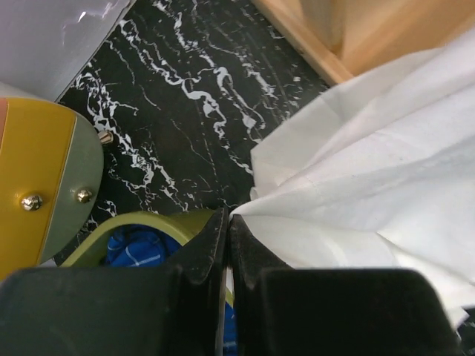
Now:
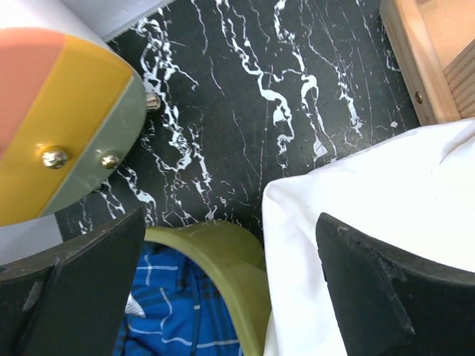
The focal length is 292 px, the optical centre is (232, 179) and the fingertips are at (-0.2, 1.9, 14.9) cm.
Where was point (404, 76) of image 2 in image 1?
[288, 39]
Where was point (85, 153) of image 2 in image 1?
[59, 194]
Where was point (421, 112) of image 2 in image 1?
[308, 61]
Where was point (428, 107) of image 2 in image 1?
[308, 55]
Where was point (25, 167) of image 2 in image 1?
[9, 215]
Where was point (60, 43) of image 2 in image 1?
[5, 105]
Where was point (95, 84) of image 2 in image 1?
[45, 131]
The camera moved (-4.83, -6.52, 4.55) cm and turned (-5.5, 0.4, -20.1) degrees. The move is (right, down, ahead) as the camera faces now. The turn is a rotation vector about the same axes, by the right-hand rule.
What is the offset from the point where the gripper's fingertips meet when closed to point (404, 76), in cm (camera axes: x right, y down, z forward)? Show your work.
Same point in image 1: (288, 39)
Lens distortion: small
Corrected for the turn = (288, 39) rotated by (5.5, -0.4, 20.1) degrees = (340, 33)
Parallax in x = 340 - 404 = -64 px
Pixels from centre = 340 - 232 = 108 px
Depth = (focal length * move right - pixels from centre * move ahead) / parallax = (292 * (-4.83) - 108 * 4.55) / (-64) = (-1410.36 - 491.4) / (-64) = -1901.76 / (-64) = 29.7 cm
Right of the camera: about 17.8 cm
Down from the camera: about -10.7 cm
From the fingertips = (right, down, depth) - fingertips = (17.8, -10.7, 29.7) - (-0.2, 1.9, 14.9) = (18.0, -12.6, 14.8) cm
Between the fingers? no
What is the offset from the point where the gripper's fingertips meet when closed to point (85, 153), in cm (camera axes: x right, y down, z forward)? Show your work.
Same point in image 1: (59, 194)
Lens distortion: small
Corrected for the turn = (59, 194) rotated by (5.5, -0.4, 20.1) degrees = (65, 105)
Parallax in y = 105 - 153 = -48 px
Pixels from centre = 105 - 179 = -74 px
Depth = (focal length * move down - pixels from centre * move ahead) / parallax = (292 * (-6.52) - (-74) * 4.55) / (-48) = (-1903.84 - (-336.7)) / (-48) = -1567.14 / (-48) = 32.6 cm
Right of the camera = (x - centre x) * depth / focal length = (85 - 232) * 32.6 / 292 = -16.4 cm
Down from the camera = (y - centre y) * depth / focal length = (153 - 179) * 32.6 / 292 = -2.9 cm
From the fingertips = (right, down, depth) - fingertips = (-16.4, -2.9, 32.6) - (-0.2, 1.9, 14.9) = (-16.2, -4.8, 17.7) cm
Between the fingers? no
